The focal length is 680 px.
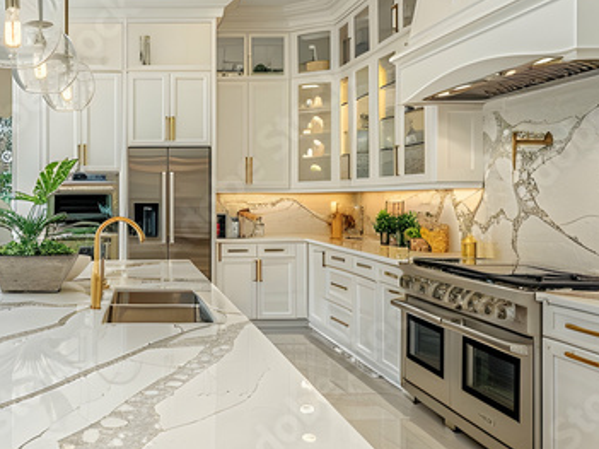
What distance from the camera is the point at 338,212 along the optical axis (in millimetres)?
6443

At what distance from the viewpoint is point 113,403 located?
3.72ft

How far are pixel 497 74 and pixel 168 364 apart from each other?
2532 millimetres

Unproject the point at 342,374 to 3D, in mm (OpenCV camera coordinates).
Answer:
(239, 1025, 4789)

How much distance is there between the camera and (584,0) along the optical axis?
9.43ft

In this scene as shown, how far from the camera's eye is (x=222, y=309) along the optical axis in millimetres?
2270

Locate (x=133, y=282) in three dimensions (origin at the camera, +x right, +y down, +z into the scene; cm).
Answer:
(-75, 26, 296)

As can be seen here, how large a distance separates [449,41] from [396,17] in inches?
53.4

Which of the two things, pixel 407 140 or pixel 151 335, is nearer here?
pixel 151 335

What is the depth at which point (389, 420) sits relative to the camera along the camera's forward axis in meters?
3.82

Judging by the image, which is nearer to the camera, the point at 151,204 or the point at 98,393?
the point at 98,393

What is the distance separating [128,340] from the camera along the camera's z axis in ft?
5.52

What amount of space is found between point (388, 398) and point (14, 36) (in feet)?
10.2

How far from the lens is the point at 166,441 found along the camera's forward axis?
97cm

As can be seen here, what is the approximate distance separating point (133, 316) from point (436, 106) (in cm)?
271

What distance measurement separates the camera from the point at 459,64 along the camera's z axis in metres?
3.51

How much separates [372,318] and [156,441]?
388cm

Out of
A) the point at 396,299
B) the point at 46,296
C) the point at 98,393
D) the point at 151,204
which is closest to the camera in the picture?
the point at 98,393

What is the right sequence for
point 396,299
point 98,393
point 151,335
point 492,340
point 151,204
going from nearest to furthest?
1. point 98,393
2. point 151,335
3. point 492,340
4. point 396,299
5. point 151,204

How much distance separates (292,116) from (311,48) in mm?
640

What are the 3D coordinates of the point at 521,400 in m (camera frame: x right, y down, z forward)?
(0.85, 0.72, 3.05)

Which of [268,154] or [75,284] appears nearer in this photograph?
[75,284]

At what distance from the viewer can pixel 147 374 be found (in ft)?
4.42
